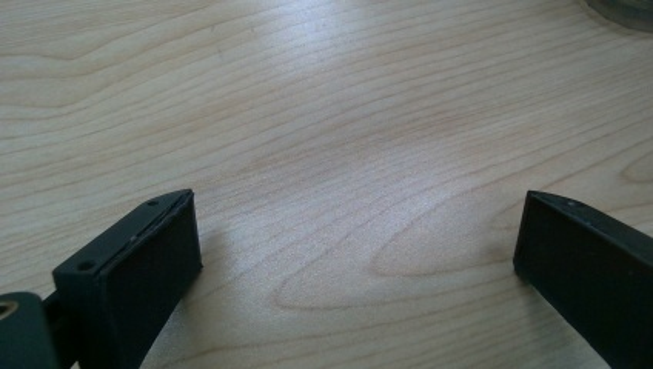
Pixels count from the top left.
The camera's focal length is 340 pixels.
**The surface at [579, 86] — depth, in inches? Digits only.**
5.0

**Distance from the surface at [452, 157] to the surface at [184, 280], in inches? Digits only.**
3.5

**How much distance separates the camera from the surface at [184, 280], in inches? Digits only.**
3.0

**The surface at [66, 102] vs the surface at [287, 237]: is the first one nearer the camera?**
No

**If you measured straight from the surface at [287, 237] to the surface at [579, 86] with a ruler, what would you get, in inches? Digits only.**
4.9

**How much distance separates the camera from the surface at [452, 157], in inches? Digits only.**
4.4

